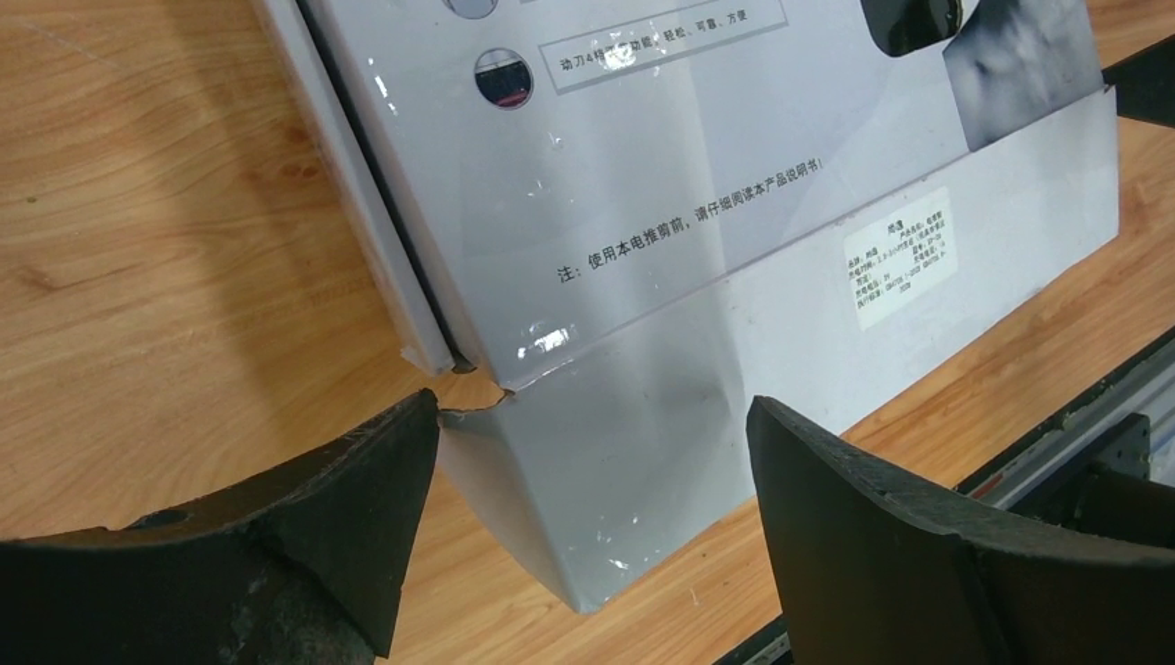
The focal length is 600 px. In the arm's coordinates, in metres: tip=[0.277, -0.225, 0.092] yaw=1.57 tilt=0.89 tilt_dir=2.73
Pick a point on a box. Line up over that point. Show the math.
Box: pixel (715, 201)
Where the gripper would land: (592, 408)
Offset right in the picture ≈ 0.029 m
Offset up in the picture ≈ 0.052 m
Picture right, in the arm's axes = (cos(yaw), sin(yaw)) = (cos(1.57), sin(1.57)) = (0.001, 1.000)
Picture up, in the arm's axes = (-sin(yaw), cos(yaw)) = (-1.000, 0.001)
Move = offset right × picture right + offset up × picture up = 0.029 × (0.001, 1.000) + 0.052 × (-1.000, 0.001) = (-0.052, 0.029) m
Target = tip + move = (0.277, -0.225) + (-0.052, 0.029) = (0.225, -0.196) m
Length of the move = √((-0.052)² + 0.029²) = 0.060 m
Lined up to begin with (within 0.02 m)? 0.060 ≥ 0.02, so no
